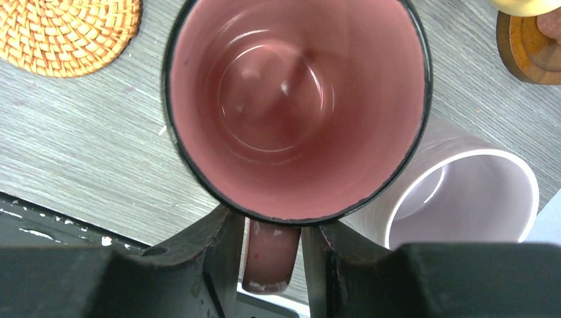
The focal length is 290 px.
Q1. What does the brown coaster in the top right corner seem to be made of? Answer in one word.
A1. Wood

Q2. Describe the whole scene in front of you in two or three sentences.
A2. A pink cup with a dark rim fills the middle of the view, between the black fingers of the gripper, above a grey wood-grain surface. A pale cup lies on its side to the right, and a round woven mat is at the top left. At the top right, part of a yellow object sits by a brown coaster, and a black strip runs along the lower left.

Q3. Of the bare woven coaster at (x=70, y=30) and the point at (x=43, y=181), which lies nearer to the camera?
A3. The bare woven coaster at (x=70, y=30).

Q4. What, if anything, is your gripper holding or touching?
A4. Your gripper is holding a pink cup with a dark rim by its handle.

